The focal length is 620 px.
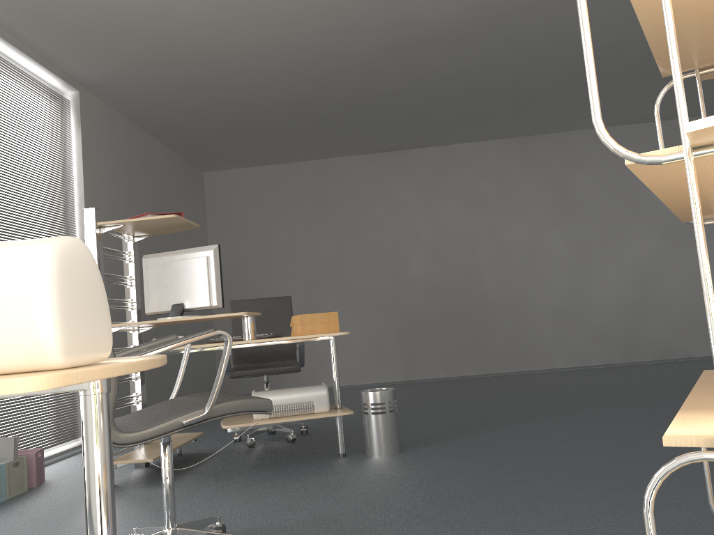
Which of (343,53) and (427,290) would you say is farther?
(427,290)

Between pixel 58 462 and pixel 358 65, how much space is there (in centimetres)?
388

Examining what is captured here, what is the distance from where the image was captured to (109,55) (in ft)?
15.6

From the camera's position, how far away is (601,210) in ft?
25.4

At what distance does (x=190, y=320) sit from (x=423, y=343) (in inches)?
184

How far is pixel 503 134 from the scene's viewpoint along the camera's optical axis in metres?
7.74

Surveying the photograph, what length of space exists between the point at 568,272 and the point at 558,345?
3.02 feet

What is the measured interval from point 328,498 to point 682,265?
644 cm

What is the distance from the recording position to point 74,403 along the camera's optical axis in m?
4.79

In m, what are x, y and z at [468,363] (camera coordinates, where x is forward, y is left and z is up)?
(7.74, -1.39, -1.21)

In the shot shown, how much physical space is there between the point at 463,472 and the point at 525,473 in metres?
0.30

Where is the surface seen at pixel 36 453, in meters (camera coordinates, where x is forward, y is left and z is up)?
(3.63, 1.88, -1.09)

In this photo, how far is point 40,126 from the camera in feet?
15.4

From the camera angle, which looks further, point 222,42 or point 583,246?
point 583,246

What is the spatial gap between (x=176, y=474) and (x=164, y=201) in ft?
13.0

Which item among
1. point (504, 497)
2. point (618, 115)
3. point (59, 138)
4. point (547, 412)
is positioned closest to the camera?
point (504, 497)

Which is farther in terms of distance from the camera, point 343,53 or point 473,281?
point 473,281

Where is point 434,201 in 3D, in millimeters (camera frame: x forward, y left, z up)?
(7956, -991, 848)

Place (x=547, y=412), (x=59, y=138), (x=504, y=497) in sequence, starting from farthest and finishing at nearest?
(x=59, y=138) > (x=547, y=412) > (x=504, y=497)

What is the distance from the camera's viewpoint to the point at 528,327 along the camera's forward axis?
304 inches

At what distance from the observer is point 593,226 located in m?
7.74

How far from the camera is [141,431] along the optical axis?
190 centimetres

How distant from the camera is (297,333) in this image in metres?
3.49
